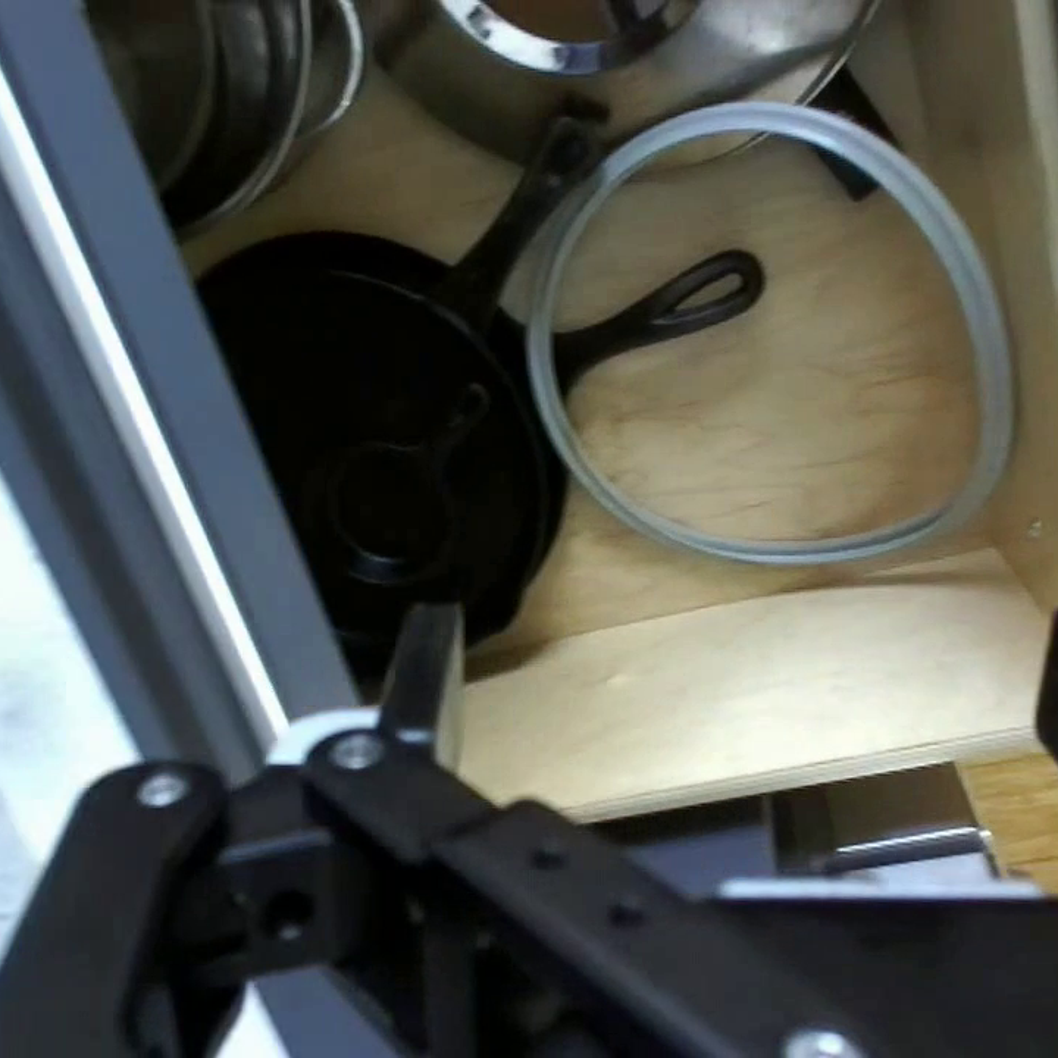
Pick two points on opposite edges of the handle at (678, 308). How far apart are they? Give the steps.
True size: about 12.9 cm
Edge pixels: (557, 369), (761, 268)
Size in pixels = sqrt((761 - 557)^2 + (369 - 268)^2) = 228 px
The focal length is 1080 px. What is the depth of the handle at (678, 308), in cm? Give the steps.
Depth = focal length * true size / size in pixels = 1080 * 12.9 / 228 = 61.1 cm
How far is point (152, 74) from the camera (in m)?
0.48
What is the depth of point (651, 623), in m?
0.69
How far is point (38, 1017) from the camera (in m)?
0.08
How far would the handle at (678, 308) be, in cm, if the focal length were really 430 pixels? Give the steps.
Depth = focal length * true size / size in pixels = 430 * 12.9 / 228 = 24.3 cm
